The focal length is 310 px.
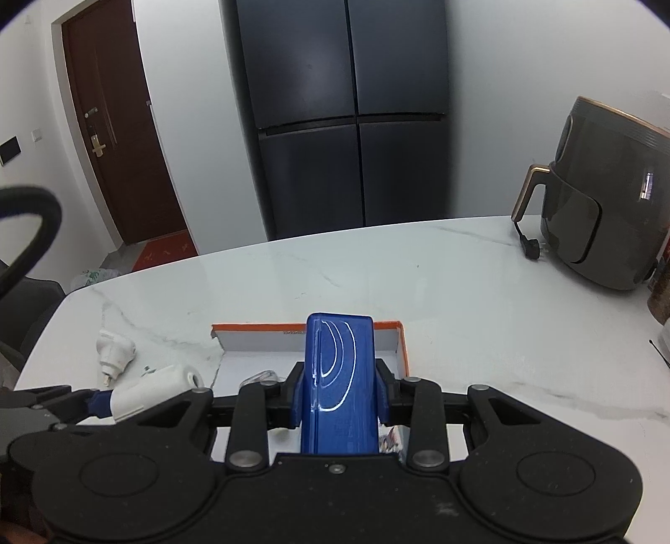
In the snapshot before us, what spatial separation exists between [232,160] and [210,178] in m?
0.121

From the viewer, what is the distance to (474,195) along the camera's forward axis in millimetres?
1203

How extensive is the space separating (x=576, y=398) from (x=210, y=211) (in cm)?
136.8

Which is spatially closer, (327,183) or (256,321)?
(256,321)

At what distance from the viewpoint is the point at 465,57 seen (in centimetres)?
89.0

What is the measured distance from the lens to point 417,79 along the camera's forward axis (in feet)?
3.340

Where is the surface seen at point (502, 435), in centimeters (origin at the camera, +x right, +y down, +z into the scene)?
(3.8, 3.3, 5.9)

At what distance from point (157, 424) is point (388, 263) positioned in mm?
459

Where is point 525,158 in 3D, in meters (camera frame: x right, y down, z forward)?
(0.609, -0.436, 0.810)

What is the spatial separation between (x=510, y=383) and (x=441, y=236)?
1.038 feet

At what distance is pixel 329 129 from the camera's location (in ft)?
3.696

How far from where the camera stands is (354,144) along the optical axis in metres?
1.177

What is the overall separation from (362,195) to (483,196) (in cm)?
52.8

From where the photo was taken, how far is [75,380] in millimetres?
359

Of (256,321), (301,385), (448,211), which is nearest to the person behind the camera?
(301,385)

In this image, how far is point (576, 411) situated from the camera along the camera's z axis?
0.266 meters

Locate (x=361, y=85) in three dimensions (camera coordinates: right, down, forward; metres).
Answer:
(0.092, -0.812, 1.021)

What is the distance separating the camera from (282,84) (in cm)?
98.1

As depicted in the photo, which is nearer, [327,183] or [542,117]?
[542,117]

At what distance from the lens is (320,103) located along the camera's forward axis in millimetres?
1053

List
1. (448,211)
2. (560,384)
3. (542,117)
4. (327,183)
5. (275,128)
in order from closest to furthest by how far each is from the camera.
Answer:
(560,384)
(542,117)
(275,128)
(327,183)
(448,211)

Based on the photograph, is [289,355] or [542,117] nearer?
[289,355]

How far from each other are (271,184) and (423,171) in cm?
66.5
